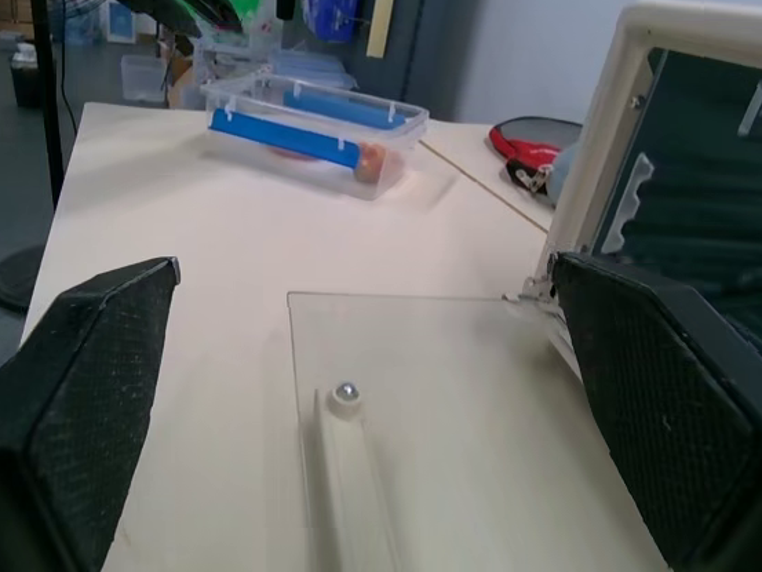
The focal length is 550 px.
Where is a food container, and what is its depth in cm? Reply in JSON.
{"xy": [331, 138], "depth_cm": 45.5}
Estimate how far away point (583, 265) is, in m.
0.092
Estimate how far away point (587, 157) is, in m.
0.271
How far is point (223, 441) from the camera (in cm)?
22.3
